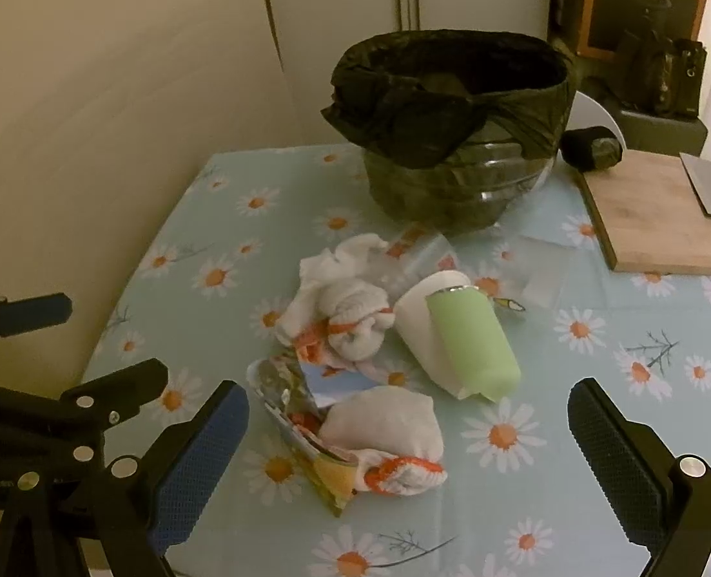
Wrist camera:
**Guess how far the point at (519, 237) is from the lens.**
I'd estimate 419 millimeters.

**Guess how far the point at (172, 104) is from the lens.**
I'd estimate 559 millimeters.

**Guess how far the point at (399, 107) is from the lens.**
I'd estimate 294 millimeters.

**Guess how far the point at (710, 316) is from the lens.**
I'd estimate 305 millimeters.

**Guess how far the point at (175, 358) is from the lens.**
I'd estimate 379 millimeters.

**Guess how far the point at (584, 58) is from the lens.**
I'd estimate 917 millimeters.

